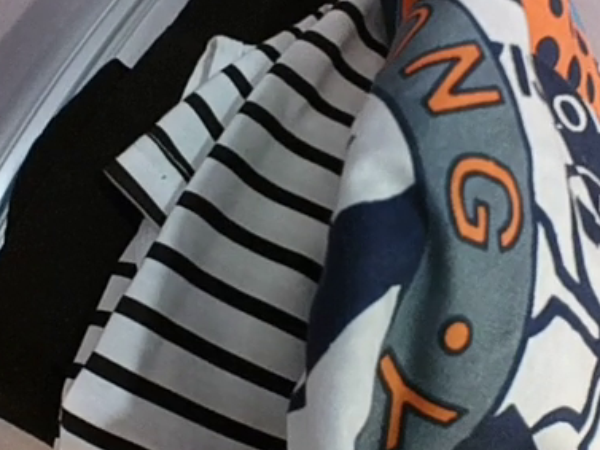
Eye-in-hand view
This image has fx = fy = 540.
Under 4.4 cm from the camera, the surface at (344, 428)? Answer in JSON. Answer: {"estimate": false}
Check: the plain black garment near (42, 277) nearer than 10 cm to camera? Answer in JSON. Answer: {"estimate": false}
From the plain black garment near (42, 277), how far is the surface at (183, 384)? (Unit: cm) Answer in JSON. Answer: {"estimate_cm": 6.3}
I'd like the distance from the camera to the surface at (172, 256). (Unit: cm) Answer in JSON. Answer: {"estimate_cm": 15.5}
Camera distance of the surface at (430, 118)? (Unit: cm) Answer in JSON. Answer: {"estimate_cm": 10.3}
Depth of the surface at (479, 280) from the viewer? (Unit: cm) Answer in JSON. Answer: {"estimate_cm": 9.7}
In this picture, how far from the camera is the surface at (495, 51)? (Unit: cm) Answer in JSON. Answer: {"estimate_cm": 11.1}
